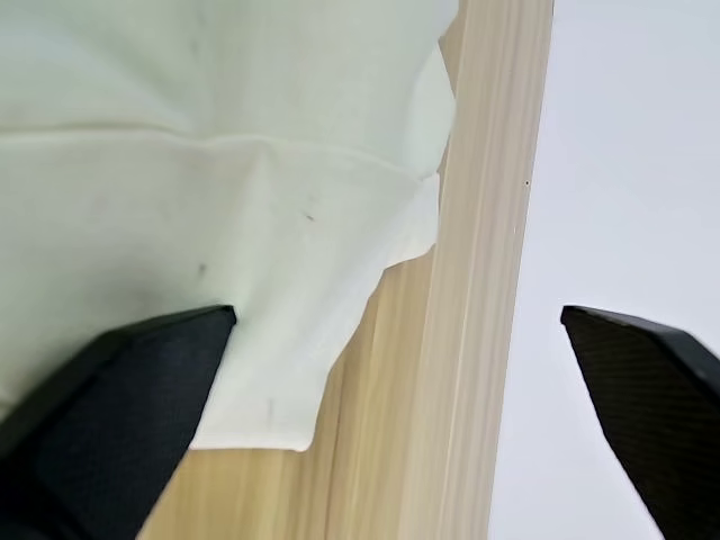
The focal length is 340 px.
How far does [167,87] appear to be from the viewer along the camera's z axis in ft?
0.27

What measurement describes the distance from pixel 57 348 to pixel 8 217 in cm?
3.2

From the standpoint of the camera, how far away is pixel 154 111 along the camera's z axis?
8.3 cm

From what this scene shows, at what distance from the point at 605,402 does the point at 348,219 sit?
0.09 m

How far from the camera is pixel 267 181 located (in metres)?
0.10

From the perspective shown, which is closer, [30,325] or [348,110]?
[30,325]

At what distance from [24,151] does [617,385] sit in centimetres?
13.6

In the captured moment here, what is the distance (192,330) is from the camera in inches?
2.89

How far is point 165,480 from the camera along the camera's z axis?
0.07 metres

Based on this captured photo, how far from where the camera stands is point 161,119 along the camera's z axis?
0.08 meters

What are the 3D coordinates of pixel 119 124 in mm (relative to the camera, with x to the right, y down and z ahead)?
(-57, -38, 79)

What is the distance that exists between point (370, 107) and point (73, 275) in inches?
3.88

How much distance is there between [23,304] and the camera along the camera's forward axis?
3.12 inches

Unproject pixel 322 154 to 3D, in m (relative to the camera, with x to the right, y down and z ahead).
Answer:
(-0.013, -0.042, 0.106)

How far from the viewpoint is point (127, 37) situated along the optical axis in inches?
3.04

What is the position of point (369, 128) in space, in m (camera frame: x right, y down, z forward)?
(0.002, -0.054, 0.116)

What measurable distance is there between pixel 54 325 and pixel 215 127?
0.06m

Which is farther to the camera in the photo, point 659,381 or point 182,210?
point 182,210

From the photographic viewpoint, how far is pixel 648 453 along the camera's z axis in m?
0.06

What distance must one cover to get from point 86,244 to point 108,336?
0.04 metres

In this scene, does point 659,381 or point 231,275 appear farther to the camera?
point 231,275
